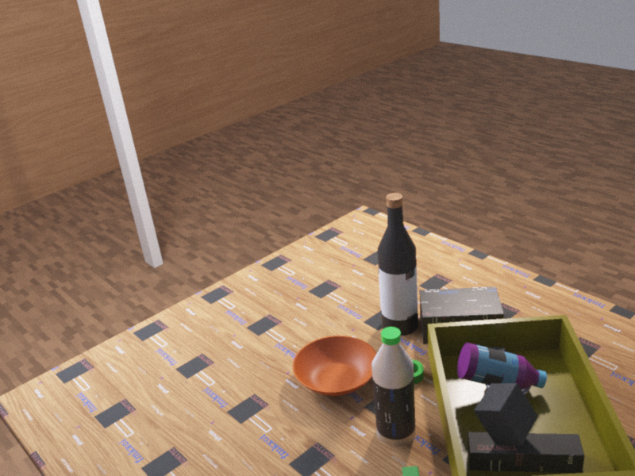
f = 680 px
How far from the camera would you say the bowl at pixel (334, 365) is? 1.34 m
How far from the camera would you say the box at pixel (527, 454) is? 1.05 m
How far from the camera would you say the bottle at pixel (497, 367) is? 1.17 m
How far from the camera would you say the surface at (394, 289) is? 1.35 m
